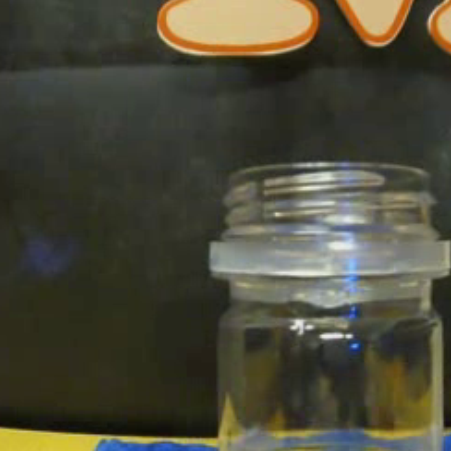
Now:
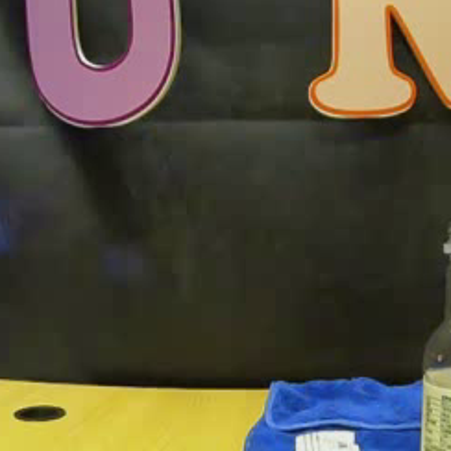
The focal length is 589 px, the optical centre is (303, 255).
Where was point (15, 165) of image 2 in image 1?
out of view
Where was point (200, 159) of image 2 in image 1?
[19, 122]
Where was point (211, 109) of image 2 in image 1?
[36, 55]
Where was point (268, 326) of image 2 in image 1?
[123, 350]
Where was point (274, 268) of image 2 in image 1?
[116, 276]
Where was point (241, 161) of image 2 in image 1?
[71, 125]
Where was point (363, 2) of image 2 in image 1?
out of view
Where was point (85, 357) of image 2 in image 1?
out of view
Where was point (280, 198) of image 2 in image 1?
[122, 176]
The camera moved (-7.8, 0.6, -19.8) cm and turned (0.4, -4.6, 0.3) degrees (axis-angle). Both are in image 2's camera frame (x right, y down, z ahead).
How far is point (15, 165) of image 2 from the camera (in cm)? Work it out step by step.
In image 1: out of view, so can't triangulate
Depth by eye ~ 65.5 cm
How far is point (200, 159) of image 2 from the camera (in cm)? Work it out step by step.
In image 1: (19, 122)
Lens distortion: too large to triangulate
Depth by eye ~ 64.3 cm
